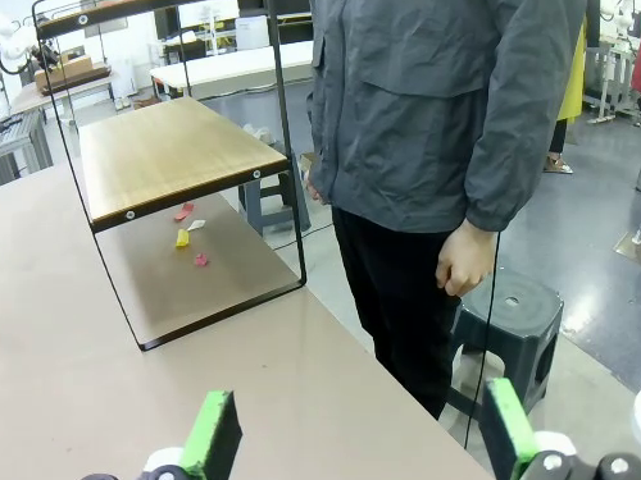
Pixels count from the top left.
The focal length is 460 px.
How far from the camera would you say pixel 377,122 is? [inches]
24.5 in.
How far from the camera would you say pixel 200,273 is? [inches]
23.2 in.
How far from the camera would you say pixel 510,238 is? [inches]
82.6 in.
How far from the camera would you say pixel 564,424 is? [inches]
47.1 in.
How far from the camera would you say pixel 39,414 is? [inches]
15.5 in.
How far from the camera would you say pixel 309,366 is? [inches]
17.2 in.
